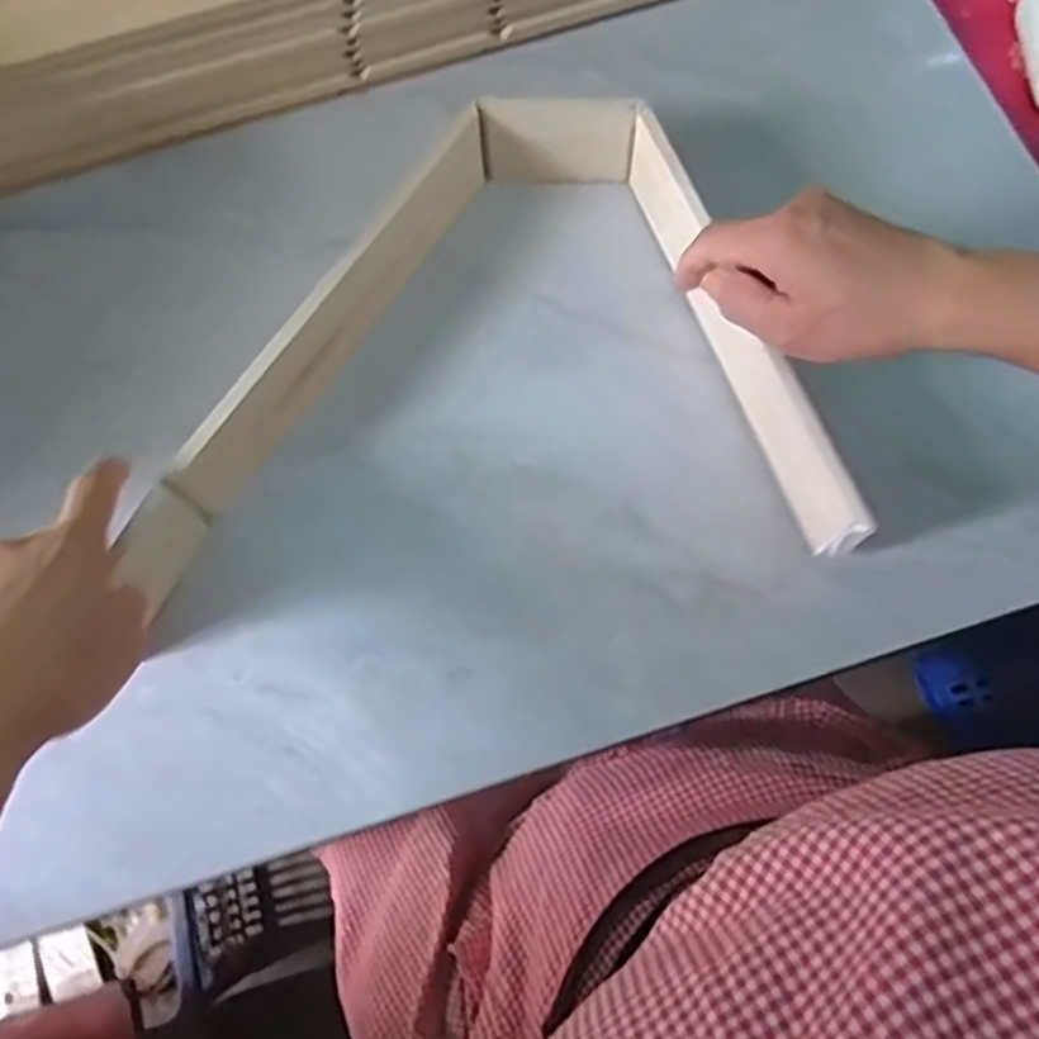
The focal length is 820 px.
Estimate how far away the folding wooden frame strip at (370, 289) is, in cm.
45.3
